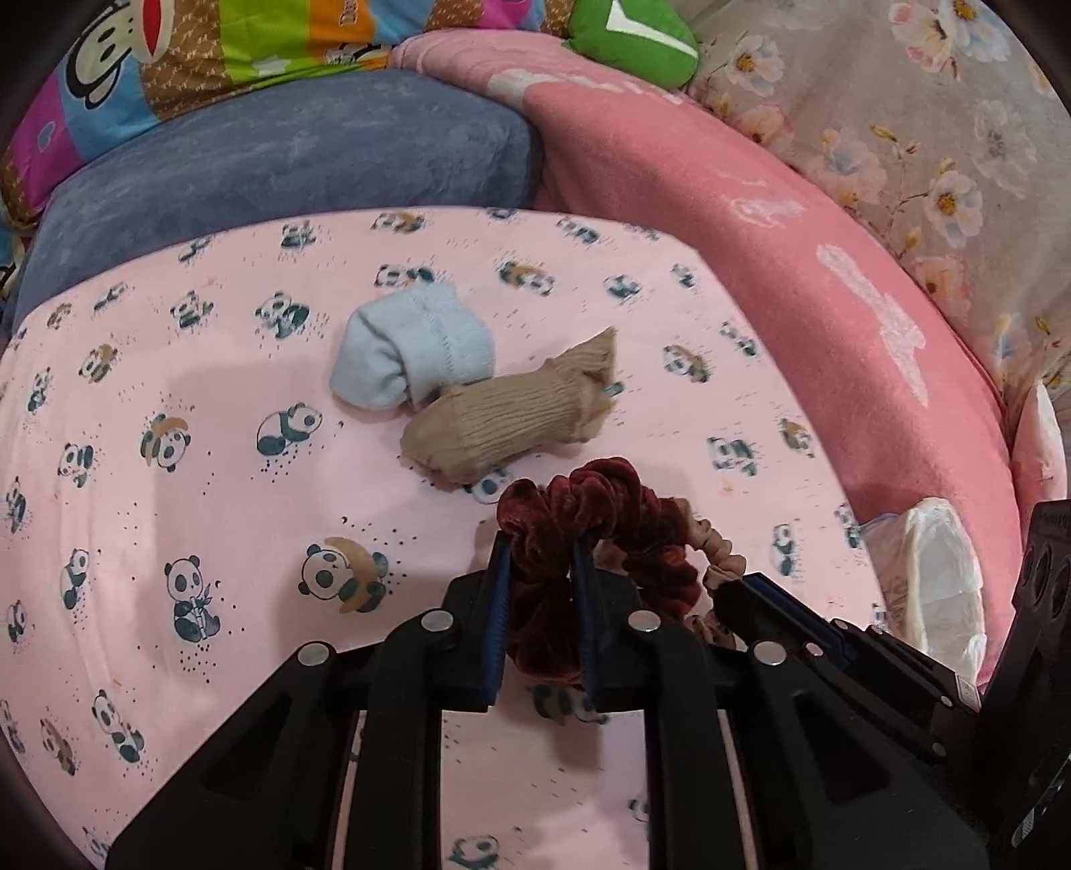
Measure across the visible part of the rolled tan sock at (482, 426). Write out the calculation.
Physical size ≈ 9.5 cm
Endpoints: (403, 456), (612, 379)
Apparent size = √((612 - 403)² + (456 - 379)²) = 223 px
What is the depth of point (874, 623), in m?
0.196
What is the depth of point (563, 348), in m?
0.222
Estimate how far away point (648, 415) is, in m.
0.218
